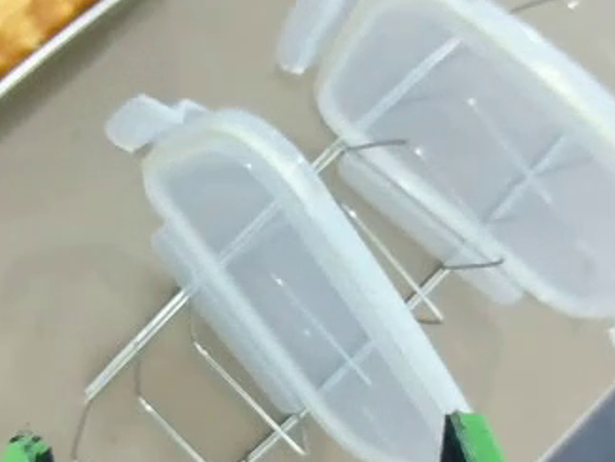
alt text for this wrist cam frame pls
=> Two translucent plastic lids with side flaps rest on a metal wire rack over a grey-brown surface.
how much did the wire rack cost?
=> Can't tell from a photo.
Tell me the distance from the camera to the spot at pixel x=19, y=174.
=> approximately 0.344 meters
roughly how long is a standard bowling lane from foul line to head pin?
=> It's 60 feet, or about 18.3 m.
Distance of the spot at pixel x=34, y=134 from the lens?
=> approximately 0.347 meters
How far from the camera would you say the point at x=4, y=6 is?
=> approximately 0.300 meters
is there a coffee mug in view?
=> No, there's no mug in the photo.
